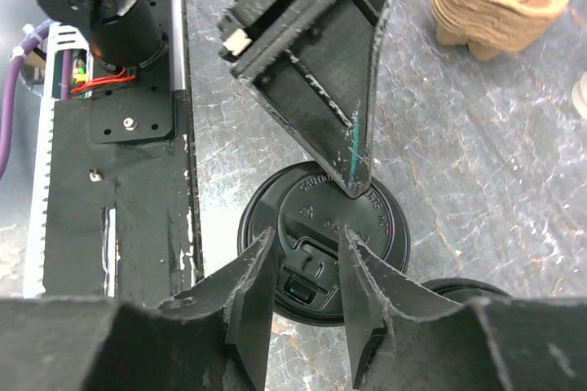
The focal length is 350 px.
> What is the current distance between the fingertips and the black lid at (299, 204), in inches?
Estimated at 1.4 inches.
